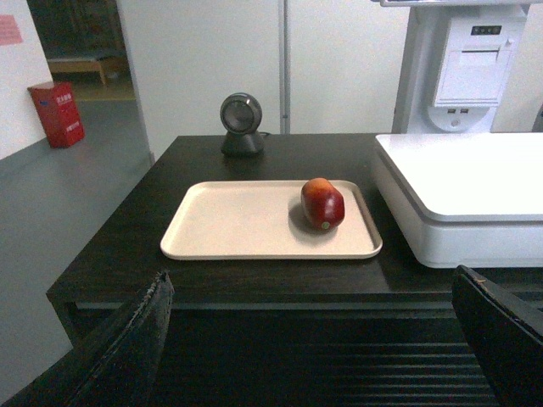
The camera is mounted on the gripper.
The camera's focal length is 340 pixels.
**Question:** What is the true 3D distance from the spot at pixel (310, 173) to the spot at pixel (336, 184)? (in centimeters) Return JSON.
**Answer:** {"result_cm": 7.8}

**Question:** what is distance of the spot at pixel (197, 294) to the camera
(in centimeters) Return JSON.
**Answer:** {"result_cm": 39.7}

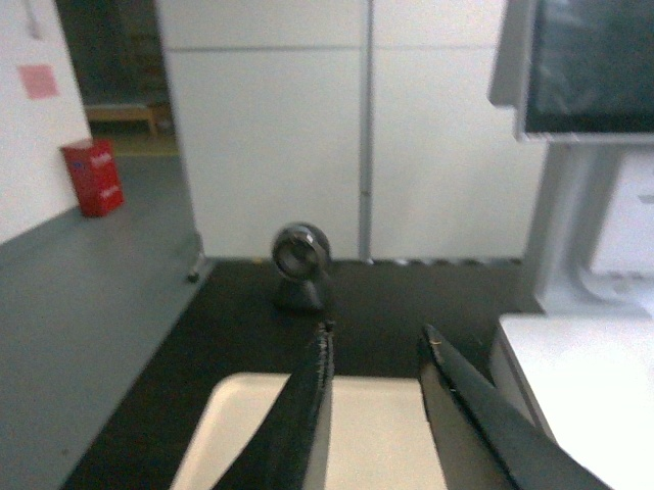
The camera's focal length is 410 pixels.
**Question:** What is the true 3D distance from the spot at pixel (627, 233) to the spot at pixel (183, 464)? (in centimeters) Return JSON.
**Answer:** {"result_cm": 53.2}

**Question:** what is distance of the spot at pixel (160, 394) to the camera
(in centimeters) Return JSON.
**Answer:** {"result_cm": 49.5}

